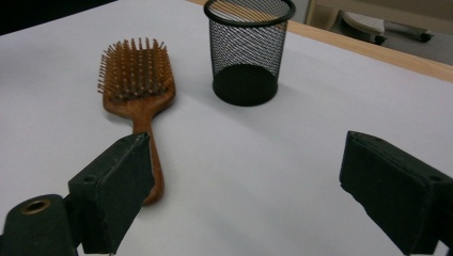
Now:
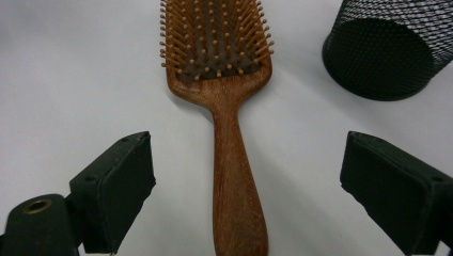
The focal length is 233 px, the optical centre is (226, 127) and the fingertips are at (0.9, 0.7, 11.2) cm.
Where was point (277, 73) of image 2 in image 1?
[182, 97]
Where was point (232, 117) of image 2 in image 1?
[146, 122]
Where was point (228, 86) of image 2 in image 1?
[144, 103]
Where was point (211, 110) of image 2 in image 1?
[131, 118]
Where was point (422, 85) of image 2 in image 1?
[272, 96]
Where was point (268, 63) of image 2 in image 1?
[173, 89]
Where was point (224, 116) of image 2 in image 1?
[140, 120]
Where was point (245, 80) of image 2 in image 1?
[156, 98]
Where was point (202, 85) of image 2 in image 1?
[126, 104]
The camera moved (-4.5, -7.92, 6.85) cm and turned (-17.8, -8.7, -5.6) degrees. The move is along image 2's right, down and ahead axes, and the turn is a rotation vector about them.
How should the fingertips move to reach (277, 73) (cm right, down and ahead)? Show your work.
Same point in image 1: (182, 97)
Lens distortion: small
Without the rotation = (182, 97) rotated by (17.8, 8.7, 5.6) degrees = (223, 16)
Shift in y = 16 − 73 = -57 px
Pixels from centre = 16 − 127 = -111 px
Depth = (focal length × move down − pixels from centre × move ahead) ÷ shift = (233 × (-7.92) − (-111) × 6.85) ÷ (-57) = (-1845.36 − (-760.35)) ÷ (-57) = -1085.01 ÷ (-57) = 19.0 cm
Right of the camera = (x − centre x) × depth ÷ focal length = (277 − 226) × 19.0 ÷ 233 = 4.2 cm
Down from the camera = (y − centre y) × depth ÷ focal length = (73 − 127) × 19.0 ÷ 233 = -4.4 cm
From the fingertips = (right, down, depth) − fingertips = (4.2, -4.4, 19.0) − (0.9, 0.7, 11.2) = (3.3, -5.1, 7.8) cm
Between the fingers? no
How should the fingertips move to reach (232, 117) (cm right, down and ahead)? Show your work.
Same point in image 1: (146, 122)
Lens distortion: small
Without the rotation = (146, 122) rotated by (17.8, 8.7, 5.6) degrees = (185, 42)
Shift in y = 42 − 117 = -75 px
Pixels from centre = 42 − 127 = -85 px
Depth = (focal length × move down − pixels from centre × move ahead) ÷ shift = (233 × (-7.92) − (-85) × 6.85) ÷ (-75) = (-1845.36 − (-582.25)) ÷ (-75) = -1263.11 ÷ (-75) = 16.8 cm
Right of the camera = (x − centre x) × depth ÷ focal length = (232 − 226) × 16.8 ÷ 233 = 0.4 cm
Down from the camera = (y − centre y) × depth ÷ focal length = (117 − 127) × 16.8 ÷ 233 = -0.7 cm
From the fingertips = (right, down, depth) − fingertips = (0.4, -0.7, 16.8) − (0.9, 0.7, 11.2) = (-0.5, -1.4, 5.6) cm
Between the fingers? no
